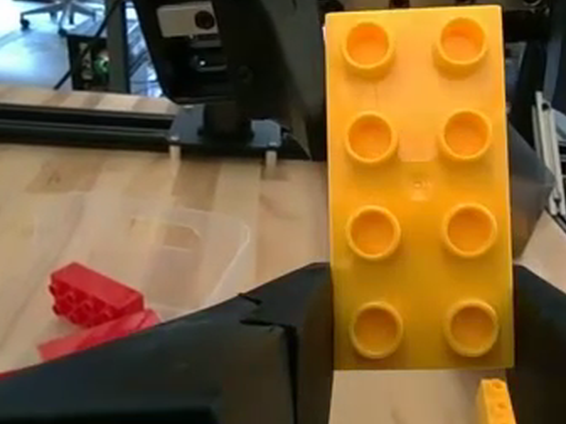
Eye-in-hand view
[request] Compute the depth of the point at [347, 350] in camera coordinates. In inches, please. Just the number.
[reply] 3.7
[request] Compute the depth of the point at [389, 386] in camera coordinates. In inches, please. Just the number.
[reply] 14.0
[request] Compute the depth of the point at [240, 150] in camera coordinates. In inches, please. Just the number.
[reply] 25.3
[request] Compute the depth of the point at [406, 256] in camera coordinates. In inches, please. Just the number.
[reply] 3.7
